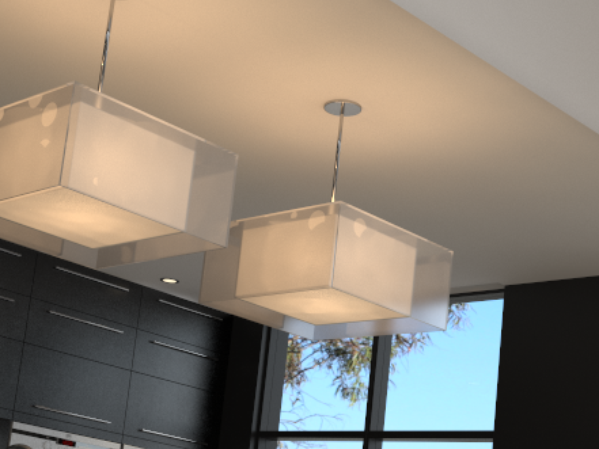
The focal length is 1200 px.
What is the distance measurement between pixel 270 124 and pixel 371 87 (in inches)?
18.9

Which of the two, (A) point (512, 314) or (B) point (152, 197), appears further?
(A) point (512, 314)

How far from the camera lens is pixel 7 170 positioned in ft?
9.44

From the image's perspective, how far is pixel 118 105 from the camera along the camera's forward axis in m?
2.87

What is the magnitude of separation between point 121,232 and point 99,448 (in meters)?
3.28

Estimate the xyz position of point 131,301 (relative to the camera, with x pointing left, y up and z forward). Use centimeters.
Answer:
(91, -42, 645)

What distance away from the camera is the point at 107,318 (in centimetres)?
632

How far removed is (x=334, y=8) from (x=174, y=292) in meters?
3.57

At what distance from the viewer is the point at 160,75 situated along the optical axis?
3.82m

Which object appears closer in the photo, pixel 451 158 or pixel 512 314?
pixel 451 158

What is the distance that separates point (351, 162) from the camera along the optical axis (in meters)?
4.42

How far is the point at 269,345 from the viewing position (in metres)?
6.83

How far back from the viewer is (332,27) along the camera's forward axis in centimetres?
341

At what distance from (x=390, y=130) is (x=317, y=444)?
2789 millimetres

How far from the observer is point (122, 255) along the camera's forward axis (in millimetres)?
3362

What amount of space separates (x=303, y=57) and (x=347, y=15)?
12.0 inches

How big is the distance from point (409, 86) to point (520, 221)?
4.38 feet

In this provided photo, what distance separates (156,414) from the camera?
6.48 m

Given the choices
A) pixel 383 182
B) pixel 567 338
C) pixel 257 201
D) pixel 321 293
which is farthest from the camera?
pixel 567 338

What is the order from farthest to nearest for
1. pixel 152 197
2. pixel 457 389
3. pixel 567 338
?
pixel 457 389 > pixel 567 338 > pixel 152 197

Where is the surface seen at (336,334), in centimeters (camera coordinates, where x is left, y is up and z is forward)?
(-12, -37, 403)

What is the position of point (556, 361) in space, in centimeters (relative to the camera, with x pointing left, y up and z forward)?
(-115, -62, 552)
